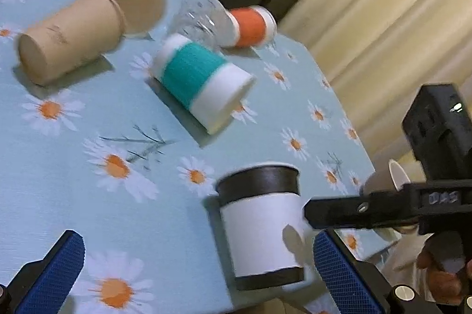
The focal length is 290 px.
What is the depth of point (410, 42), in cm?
77.6
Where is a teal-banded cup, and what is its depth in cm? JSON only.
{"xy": [208, 84], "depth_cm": 25.7}
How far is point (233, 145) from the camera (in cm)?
31.2
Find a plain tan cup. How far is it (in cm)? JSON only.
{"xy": [86, 29], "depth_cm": 21.6}
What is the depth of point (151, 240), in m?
0.205
